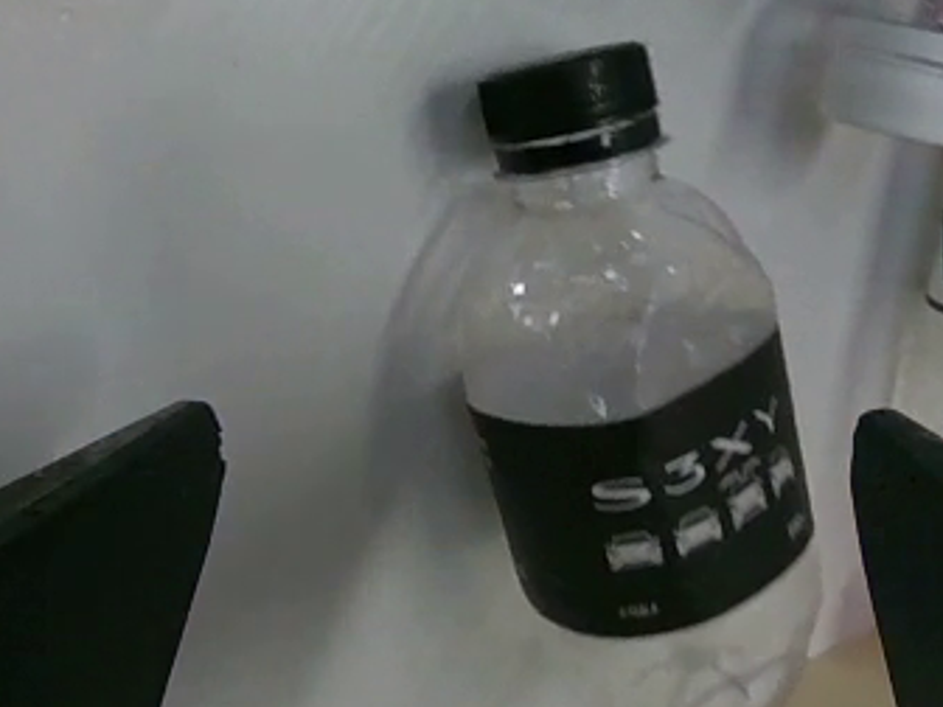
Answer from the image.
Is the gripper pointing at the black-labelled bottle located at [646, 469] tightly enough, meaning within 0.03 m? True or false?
False

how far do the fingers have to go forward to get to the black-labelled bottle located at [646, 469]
17 mm

